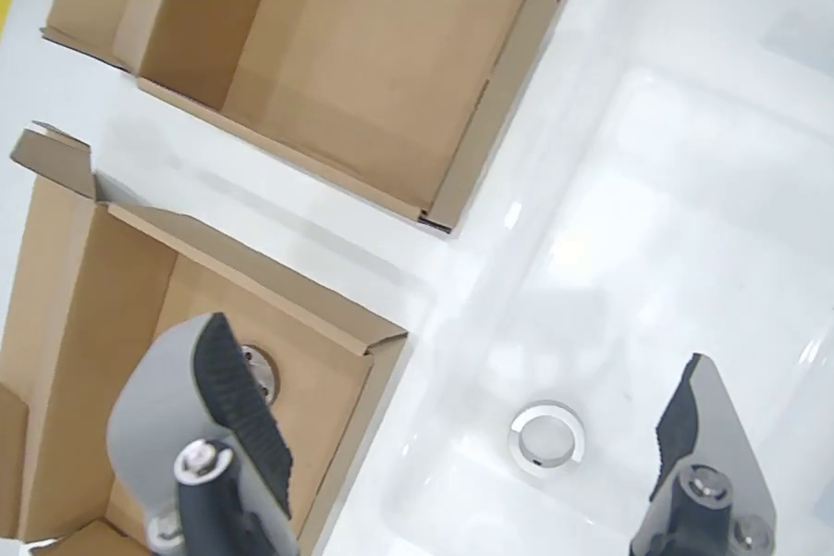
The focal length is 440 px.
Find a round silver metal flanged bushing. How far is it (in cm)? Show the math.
Position in the image: (545, 437)
Opposite edges: (547, 401), (547, 477)
Size in the image = 477 - 401 = 76 px
Real size ~ 5.1 cm
Depth = focal length * real size / size in the image = 440 * 5.1 / 76 = 29.5 cm
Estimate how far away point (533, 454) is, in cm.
29.8
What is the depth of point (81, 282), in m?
0.301
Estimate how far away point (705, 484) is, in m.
0.082
